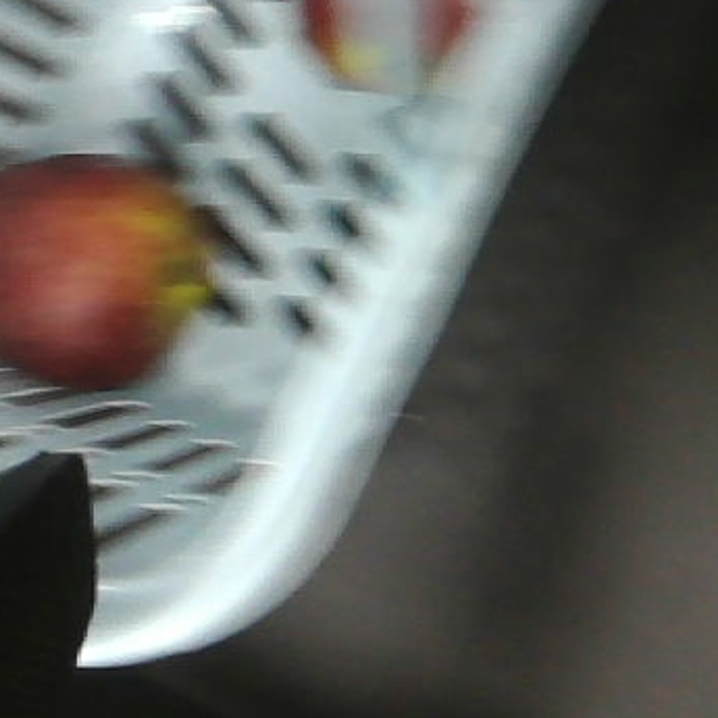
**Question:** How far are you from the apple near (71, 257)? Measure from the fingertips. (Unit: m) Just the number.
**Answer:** 0.215

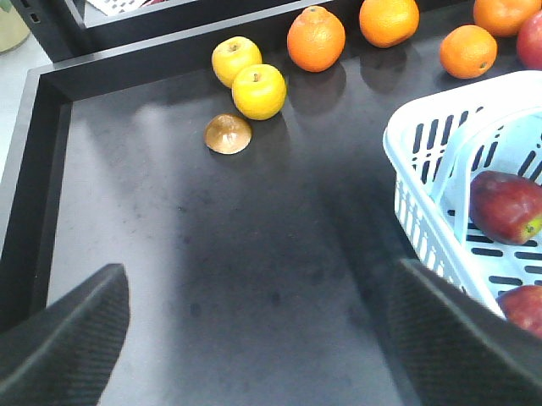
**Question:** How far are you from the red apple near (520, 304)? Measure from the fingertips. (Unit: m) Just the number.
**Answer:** 0.353

